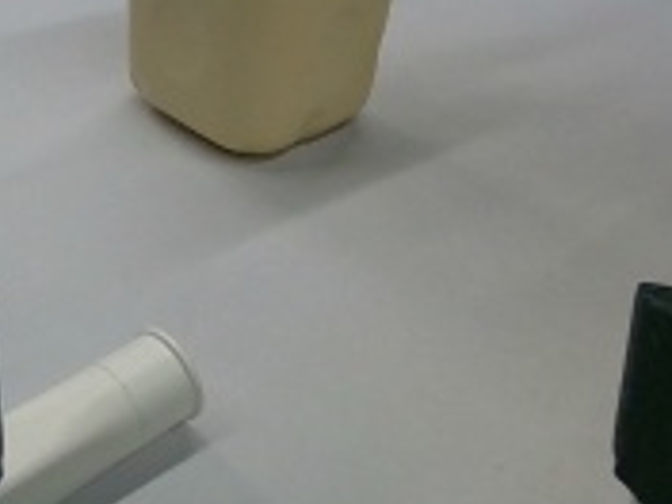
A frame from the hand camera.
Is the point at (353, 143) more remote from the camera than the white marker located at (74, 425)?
yep

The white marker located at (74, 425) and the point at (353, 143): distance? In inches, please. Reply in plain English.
I get 7.9 inches.

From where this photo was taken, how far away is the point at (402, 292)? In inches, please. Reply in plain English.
Close to 11.0 inches.

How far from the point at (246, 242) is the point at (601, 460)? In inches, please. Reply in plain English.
approx 5.2 inches

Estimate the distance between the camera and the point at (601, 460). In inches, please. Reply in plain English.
I'd estimate 9.2 inches.

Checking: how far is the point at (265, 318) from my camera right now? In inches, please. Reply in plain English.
It's 10.1 inches away.

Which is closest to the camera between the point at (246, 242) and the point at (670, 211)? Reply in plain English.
The point at (246, 242) is closer.

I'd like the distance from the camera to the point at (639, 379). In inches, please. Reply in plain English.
Somewhere near 3.8 inches.

